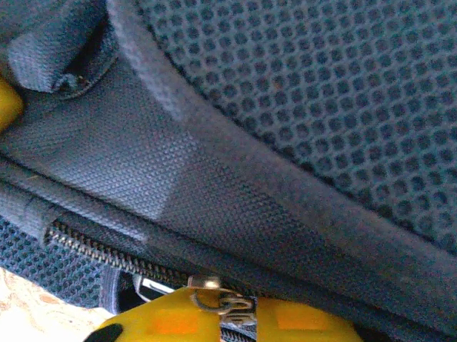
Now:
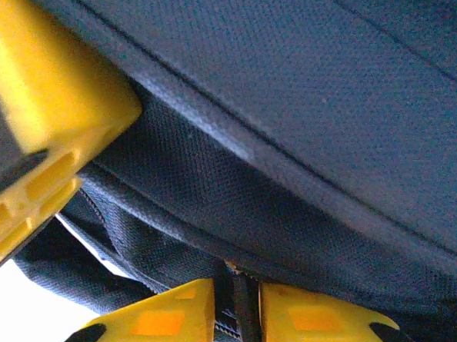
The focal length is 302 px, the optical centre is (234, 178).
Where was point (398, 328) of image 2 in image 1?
on the gripper
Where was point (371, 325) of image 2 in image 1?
on the gripper
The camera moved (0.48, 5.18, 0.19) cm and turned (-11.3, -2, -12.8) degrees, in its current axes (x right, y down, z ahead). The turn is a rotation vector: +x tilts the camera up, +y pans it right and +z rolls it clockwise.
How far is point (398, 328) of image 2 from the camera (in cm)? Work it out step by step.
In image 1: it moves with the camera, so can't triangulate
Depth ≈ 6.2 cm
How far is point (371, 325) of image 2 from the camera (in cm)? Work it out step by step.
In image 1: it moves with the camera, so can't triangulate
Depth ≈ 6.3 cm
